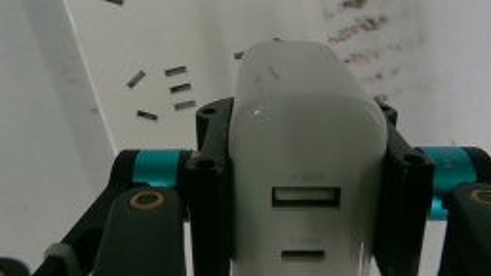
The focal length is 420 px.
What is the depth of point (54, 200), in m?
0.185
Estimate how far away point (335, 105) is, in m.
0.078
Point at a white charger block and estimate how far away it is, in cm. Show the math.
Pixel: (305, 174)
Opposite edges: (235, 177), (379, 177)
Span in pixels = 379 − 235 = 144 px
Actual span ≈ 2.9 cm
Depth = focal length × actual span / span in pixels = 420 × 2.9 / 144 = 8.5 cm
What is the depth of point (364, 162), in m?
0.081
